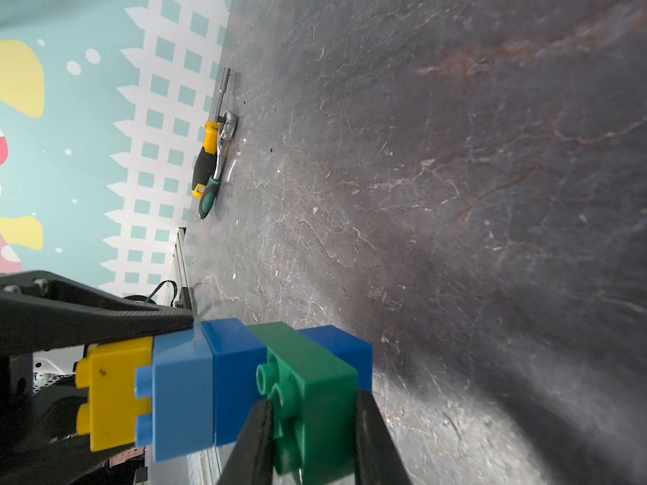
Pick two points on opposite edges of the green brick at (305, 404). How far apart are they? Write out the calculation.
Actual span ≈ 2.4 cm
Edges: (273, 409), (356, 397)
Apparent span = √((356 − 273)² + (409 − 397)²) = 84 px
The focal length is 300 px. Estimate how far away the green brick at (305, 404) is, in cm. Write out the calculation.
Distance from the camera = focal length × actual span ÷ apparent span = 300 × 2.4 ÷ 84 = 8.6 cm
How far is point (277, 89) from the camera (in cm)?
28.9
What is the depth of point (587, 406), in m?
0.081
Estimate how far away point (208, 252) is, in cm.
45.8
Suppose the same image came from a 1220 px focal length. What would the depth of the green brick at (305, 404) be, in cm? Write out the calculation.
Distance from the camera = focal length × actual span ÷ apparent span = 1220 × 2.4 ÷ 84 = 34.9 cm
